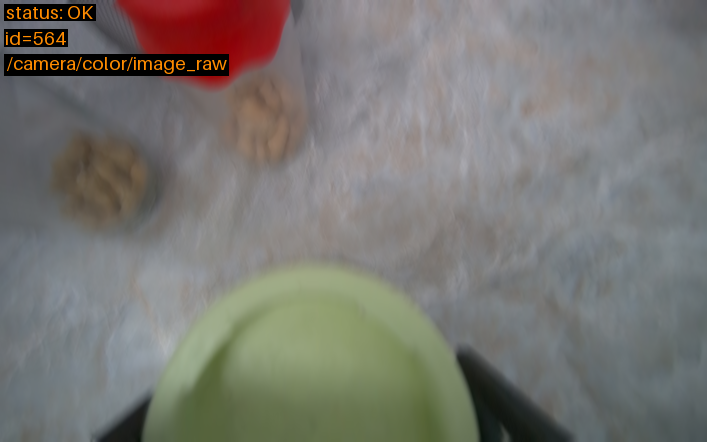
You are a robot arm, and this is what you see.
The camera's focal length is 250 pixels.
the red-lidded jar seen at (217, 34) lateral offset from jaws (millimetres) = left: 49
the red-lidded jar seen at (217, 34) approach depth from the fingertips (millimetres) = 56
